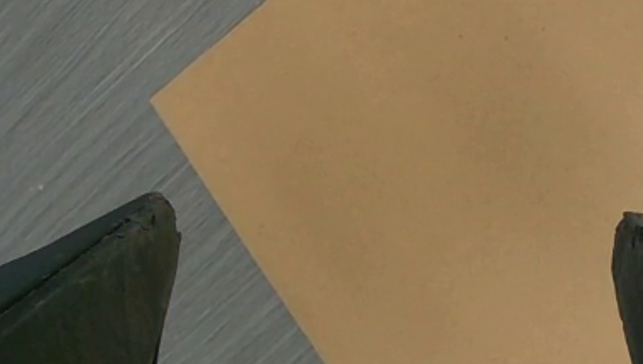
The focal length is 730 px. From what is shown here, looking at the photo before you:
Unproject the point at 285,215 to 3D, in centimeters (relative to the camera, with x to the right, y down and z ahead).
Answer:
(-1.9, 1.8, 40.9)

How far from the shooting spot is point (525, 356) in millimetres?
367

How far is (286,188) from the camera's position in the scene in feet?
1.339

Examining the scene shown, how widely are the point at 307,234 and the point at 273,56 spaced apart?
0.328 feet

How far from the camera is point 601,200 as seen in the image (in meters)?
0.353

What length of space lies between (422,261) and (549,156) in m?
0.086

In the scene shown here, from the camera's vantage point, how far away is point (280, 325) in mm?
413

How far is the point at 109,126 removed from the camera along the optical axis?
448mm

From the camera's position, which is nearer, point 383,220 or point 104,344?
point 104,344

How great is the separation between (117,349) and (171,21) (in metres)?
0.336

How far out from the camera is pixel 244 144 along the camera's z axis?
0.416 metres

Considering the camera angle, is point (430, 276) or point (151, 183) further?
point (151, 183)

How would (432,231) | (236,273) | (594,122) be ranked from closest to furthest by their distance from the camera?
(594,122) < (432,231) < (236,273)

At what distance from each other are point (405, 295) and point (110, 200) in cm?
18.4

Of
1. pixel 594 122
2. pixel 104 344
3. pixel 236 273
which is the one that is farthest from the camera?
pixel 236 273

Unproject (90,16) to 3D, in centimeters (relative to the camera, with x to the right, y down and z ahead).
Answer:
(-13.7, -10.0, 45.1)

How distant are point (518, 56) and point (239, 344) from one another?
220 millimetres

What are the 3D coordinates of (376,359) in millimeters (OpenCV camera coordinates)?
(30, 94, 393)

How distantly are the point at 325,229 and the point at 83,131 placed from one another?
0.533 ft

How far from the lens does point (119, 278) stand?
0.407ft

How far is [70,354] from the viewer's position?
0.108 meters

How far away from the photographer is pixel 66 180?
45.8 centimetres

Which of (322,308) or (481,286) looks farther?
(322,308)
